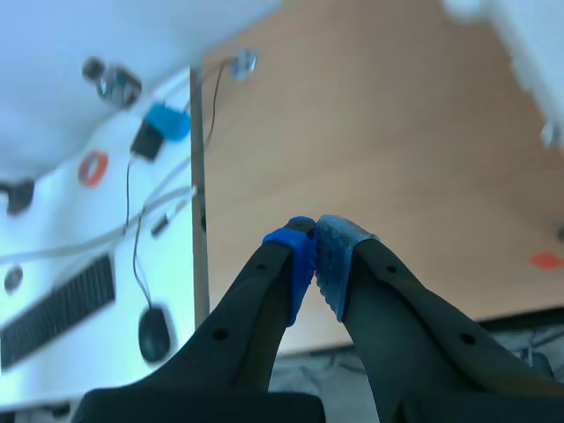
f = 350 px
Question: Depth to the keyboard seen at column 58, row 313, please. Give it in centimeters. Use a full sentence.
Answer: The range from the camera to the keyboard seen at column 58, row 313 is 78.5 cm.

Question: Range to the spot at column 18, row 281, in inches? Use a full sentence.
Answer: The range from the camera to the spot at column 18, row 281 is 37.3 in.

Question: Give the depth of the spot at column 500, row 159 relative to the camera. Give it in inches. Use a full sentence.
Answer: The camera sees the spot at column 500, row 159 at a depth of 17.7 in.

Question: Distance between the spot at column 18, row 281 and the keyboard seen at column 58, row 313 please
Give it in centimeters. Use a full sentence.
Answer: The spot at column 18, row 281 and the keyboard seen at column 58, row 313 sit about 27.4 cm from each other.

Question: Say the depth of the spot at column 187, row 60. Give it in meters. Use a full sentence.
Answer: The spot at column 187, row 60 has a depth from the camera of 0.849 m.

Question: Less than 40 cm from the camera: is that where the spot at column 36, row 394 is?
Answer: no

